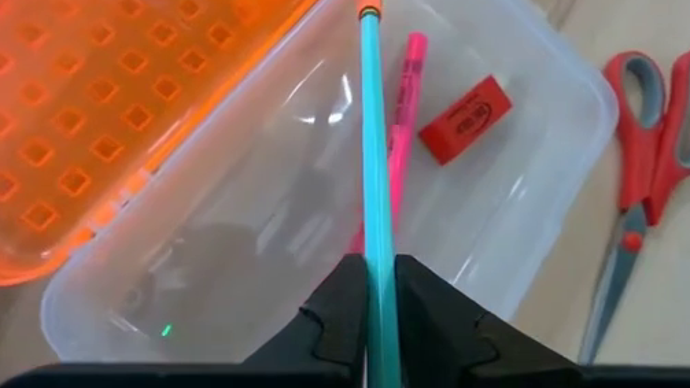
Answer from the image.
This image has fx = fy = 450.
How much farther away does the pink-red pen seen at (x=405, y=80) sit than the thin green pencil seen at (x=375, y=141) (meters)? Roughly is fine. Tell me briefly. About 0.09m further away.
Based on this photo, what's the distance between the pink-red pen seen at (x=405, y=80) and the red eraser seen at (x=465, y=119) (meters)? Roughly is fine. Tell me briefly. Best guess: 0.03m.
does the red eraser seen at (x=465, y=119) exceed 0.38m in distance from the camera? Nope.
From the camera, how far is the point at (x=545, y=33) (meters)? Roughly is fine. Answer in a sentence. That's 0.25m.
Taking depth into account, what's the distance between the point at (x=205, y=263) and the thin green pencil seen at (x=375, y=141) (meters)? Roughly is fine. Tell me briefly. Somewhere around 0.11m.
